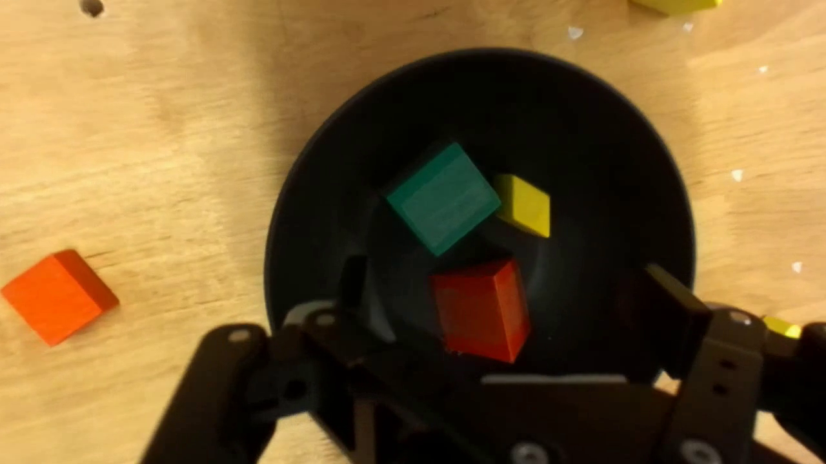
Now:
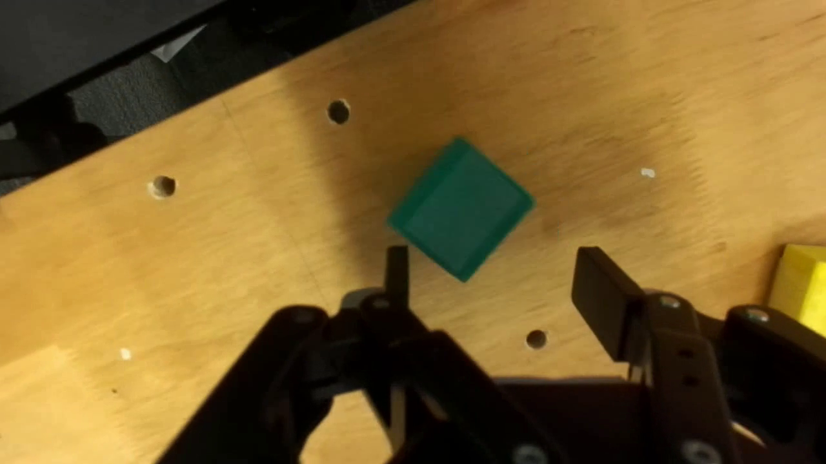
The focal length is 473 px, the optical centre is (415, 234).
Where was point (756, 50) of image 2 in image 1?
out of view
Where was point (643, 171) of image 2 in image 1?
out of view
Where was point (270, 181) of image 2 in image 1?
out of view
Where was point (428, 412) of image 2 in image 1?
on the gripper
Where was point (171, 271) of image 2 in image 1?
out of view
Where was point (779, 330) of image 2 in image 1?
on the gripper
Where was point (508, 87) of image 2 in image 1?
out of view
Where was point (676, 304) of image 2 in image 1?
on the gripper
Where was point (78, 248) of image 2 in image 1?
out of view
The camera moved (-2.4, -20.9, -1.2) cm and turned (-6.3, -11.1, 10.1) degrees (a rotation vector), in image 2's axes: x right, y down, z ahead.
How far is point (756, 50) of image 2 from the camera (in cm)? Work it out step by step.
In image 1: out of view, so can't triangulate
Depth by eye ~ 18.6 cm
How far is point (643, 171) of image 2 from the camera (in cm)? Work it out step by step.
In image 1: out of view, so can't triangulate
Depth by eye ~ 19.8 cm
